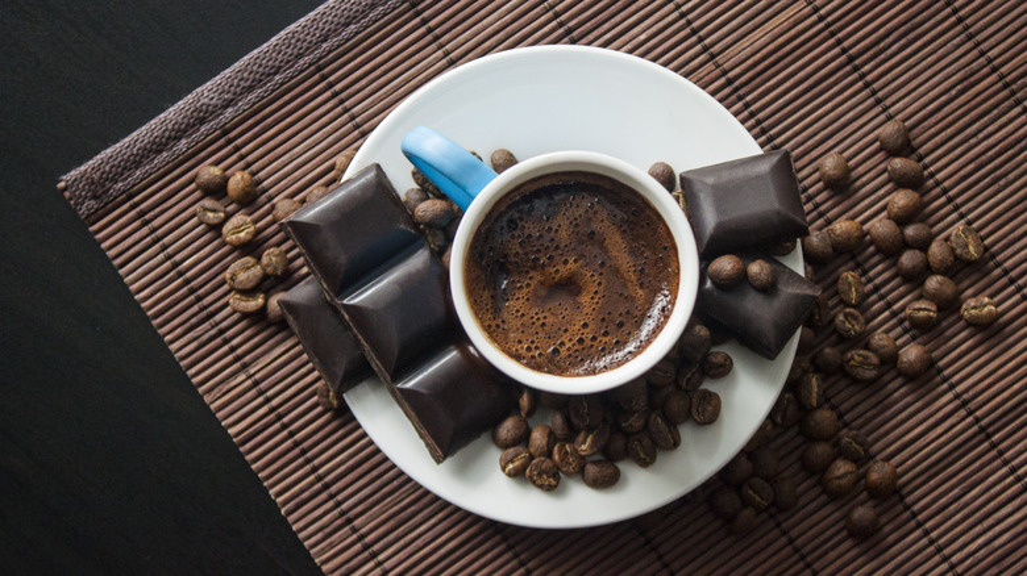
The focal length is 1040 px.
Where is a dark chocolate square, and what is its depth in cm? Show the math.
Location: (744, 204)
Endpoints: (687, 212), (798, 195)
Apparent span = √((798 - 687)² + (212 - 195)²) = 112 px
Physical span ≈ 3.4 cm
Depth = focal length × physical span / apparent span = 1040 × 3.4 / 112 = 31.6 cm
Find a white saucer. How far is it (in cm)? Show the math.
Location: (602, 125)
Endpoints: (562, 46), (582, 524)
Apparent span = √((582 - 562)² + (524 - 46)²) = 478 px
Physical span ≈ 14.7 cm
Depth = focal length × physical span / apparent span = 1040 × 14.7 / 478 = 32.0 cm
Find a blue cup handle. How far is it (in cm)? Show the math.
Location: (447, 165)
Endpoints: (407, 134), (481, 190)
Apparent span = √((481 - 407)² + (190 - 134)²) = 93 px
Physical span ≈ 2.6 cm
Depth = focal length × physical span / apparent span = 1040 × 2.6 / 93 = 29.1 cm
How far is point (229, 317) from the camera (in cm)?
38.6
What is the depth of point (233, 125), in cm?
38.7
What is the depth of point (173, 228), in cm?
38.8
